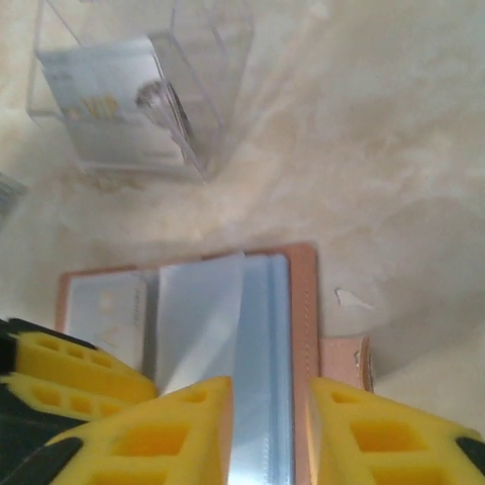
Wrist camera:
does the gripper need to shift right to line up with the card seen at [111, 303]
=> No.
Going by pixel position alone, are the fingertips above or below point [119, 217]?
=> Below.
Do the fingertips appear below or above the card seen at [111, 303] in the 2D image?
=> Below.
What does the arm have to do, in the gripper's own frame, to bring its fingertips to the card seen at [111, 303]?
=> Left 8.4 cm; down 4.7 cm; forward 11.0 cm.
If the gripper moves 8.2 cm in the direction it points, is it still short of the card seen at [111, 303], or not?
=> Yes.
